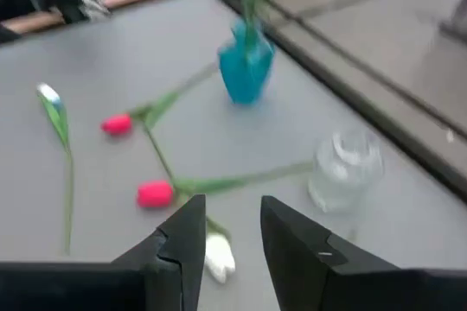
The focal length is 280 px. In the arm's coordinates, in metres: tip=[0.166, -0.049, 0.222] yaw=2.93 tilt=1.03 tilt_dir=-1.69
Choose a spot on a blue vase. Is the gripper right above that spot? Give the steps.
Blue vase: pixel (245, 63)
Spot straight below the gripper: (250, 309)
Gap right in the picture ≈ 0.021 m
Gap up in the picture ≈ 0.308 m
Picture right, in the arm's axes = (cos(yaw), sin(yaw)) = (cos(2.93), sin(2.93)) = (-0.978, 0.210)
Picture up, in the arm's axes = (-sin(yaw), cos(yaw)) = (-0.210, -0.978)
Move = gap right * picture right + gap up * picture up = 0.021 * (-0.978, 0.210) + 0.308 * (-0.210, -0.978) = (-0.085, -0.297) m
New position = tip + move = (0.166, -0.049) + (-0.085, -0.297) = (0.081, -0.346) m
Distance to move = sqrt((-0.085)^2 + (-0.297)^2) = 0.309 m
Lined up (within 0.02 m)? 0.309 >= 0.02, so no
